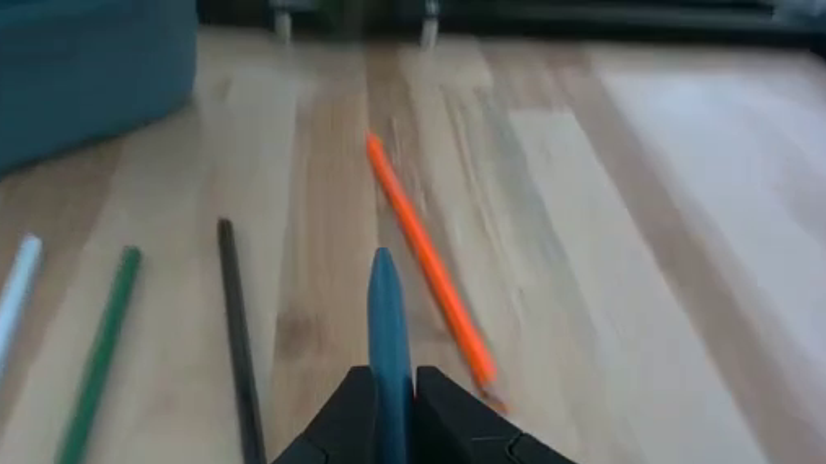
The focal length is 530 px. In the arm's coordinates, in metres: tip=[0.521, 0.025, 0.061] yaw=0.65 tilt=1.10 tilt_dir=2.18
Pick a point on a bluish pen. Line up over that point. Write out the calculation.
Bluish pen: at (383, 302)
Where the gripper would land: (394, 383)
Gap right in the image: about -0.002 m
Gap up in the image: about 0.019 m
Image right, in the arm's axes = (cos(yaw), sin(yaw)) = (cos(0.65), sin(0.65)) = (0.796, 0.605)
Image up, in the arm's axes = (-sin(yaw), cos(yaw)) = (-0.605, 0.796)
Move = gap right * image right + gap up * image up = -0.002 * (0.796, 0.605) + 0.019 * (-0.605, 0.796) = (-0.013, 0.014) m
Target = tip + move = (0.521, 0.025) + (-0.013, 0.014) = (0.508, 0.039) m
Length of the move = sqrt((-0.013)^2 + 0.014^2) = 0.019 m
Lined up to begin with (within 0.02 m)? 0.019 < 0.02, so yes
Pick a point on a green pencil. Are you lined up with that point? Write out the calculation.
Green pencil: at (98, 367)
Where the gripper would land: (394, 383)
Gap right in the image: about -0.094 m
Gap up in the image: about 0.050 m
Image right, in the arm's axes = (cos(yaw), sin(yaw)) = (cos(0.65), sin(0.65)) = (0.796, 0.605)
Image up, in the arm's axes = (-sin(yaw), cos(yaw)) = (-0.605, 0.796)
Move = gap right * image right + gap up * image up = -0.094 * (0.796, 0.605) + 0.050 * (-0.605, 0.796) = (-0.105, -0.017) m
Target = tip + move = (0.521, 0.025) + (-0.105, -0.017) = (0.416, 0.008) m
Length of the move = sqrt((-0.105)^2 + (-0.017)^2) = 0.106 m
Lined up (within 0.02 m)? 0.106 >= 0.02, so no
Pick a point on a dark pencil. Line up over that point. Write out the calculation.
Dark pencil: at (240, 352)
Where the gripper would land: (394, 383)
Gap right in the image: about -0.044 m
Gap up in the image: about 0.058 m
Image right, in the arm's axes = (cos(yaw), sin(yaw)) = (cos(0.65), sin(0.65)) = (0.796, 0.605)
Image up, in the arm's axes = (-sin(yaw), cos(yaw)) = (-0.605, 0.796)
Move = gap right * image right + gap up * image up = -0.044 * (0.796, 0.605) + 0.058 * (-0.605, 0.796) = (-0.070, 0.020) m
Target = tip + move = (0.521, 0.025) + (-0.070, 0.020) = (0.451, 0.045) m
Length of the move = sqrt((-0.070)^2 + 0.020^2) = 0.073 m
Lined up to begin with (within 0.02 m)? 0.073 >= 0.02, so no
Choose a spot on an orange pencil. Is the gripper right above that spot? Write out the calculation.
Orange pencil: at (430, 279)
Where the gripper would land: (394, 383)
Gap right in the image: about 0.034 m
Gap up in the image: about 0.101 m
Image right, in the arm's axes = (cos(yaw), sin(yaw)) = (cos(0.65), sin(0.65)) = (0.796, 0.605)
Image up, in the arm's axes = (-sin(yaw), cos(yaw)) = (-0.605, 0.796)
Move = gap right * image right + gap up * image up = 0.034 * (0.796, 0.605) + 0.101 * (-0.605, 0.796) = (-0.034, 0.101) m
Target = tip + move = (0.521, 0.025) + (-0.034, 0.101) = (0.487, 0.126) m
Length of the move = sqrt((-0.034)^2 + 0.101^2) = 0.107 m
Lined up (within 0.02 m)? 0.107 >= 0.02, so no
